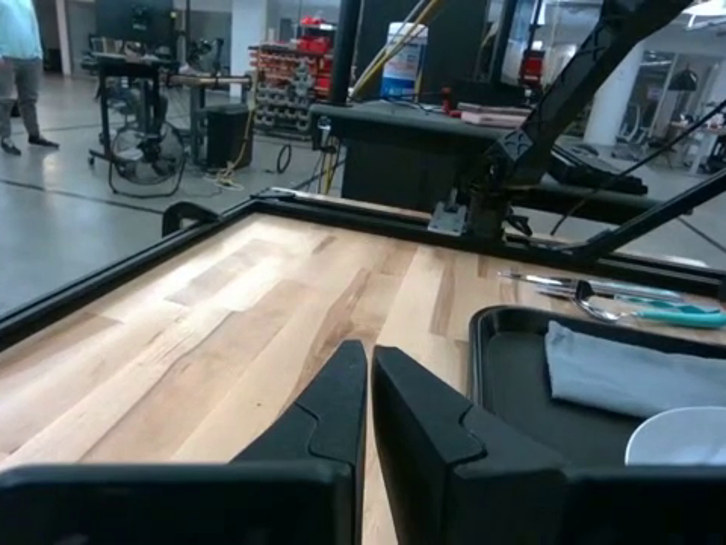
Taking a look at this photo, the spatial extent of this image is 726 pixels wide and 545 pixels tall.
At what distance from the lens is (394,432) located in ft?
0.27

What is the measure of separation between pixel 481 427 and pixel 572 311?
0.58m

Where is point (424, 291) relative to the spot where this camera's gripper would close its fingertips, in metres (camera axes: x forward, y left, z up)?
(0.476, -0.070, -0.002)

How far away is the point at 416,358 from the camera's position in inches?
17.74

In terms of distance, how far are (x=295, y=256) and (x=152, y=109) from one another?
11.794ft

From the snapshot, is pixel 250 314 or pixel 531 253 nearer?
pixel 250 314

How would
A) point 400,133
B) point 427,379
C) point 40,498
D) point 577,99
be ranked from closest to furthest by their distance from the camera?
point 40,498 → point 427,379 → point 577,99 → point 400,133

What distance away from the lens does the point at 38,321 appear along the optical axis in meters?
0.40

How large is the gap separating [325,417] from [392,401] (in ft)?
0.06

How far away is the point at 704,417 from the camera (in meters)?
0.35

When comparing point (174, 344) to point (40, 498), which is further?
point (174, 344)

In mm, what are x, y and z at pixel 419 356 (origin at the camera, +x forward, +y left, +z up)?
(453, -51, -77)

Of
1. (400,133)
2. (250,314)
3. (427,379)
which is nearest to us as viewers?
(427,379)

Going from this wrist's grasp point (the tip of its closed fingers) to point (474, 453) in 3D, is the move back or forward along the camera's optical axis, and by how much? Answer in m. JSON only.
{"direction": "back", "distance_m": 0.049}

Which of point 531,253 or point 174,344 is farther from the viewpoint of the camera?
point 531,253

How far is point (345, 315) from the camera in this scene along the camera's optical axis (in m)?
0.51

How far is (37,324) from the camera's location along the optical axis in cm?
40.2

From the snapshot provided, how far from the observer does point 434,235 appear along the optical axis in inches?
29.79

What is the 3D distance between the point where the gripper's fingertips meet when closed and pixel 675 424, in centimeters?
32.6

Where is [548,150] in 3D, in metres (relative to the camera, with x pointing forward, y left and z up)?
(0.659, -0.240, 0.159)

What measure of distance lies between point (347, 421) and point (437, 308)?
1.597ft

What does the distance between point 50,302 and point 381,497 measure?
0.34m

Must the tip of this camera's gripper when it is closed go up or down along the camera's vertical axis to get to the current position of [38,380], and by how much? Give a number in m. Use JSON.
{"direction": "down", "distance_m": 0.059}

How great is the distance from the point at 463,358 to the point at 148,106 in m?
3.85

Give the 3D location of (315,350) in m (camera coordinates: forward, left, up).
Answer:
(0.435, 0.043, -0.070)

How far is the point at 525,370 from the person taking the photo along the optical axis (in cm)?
46.3

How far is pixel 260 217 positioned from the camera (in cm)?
76.8
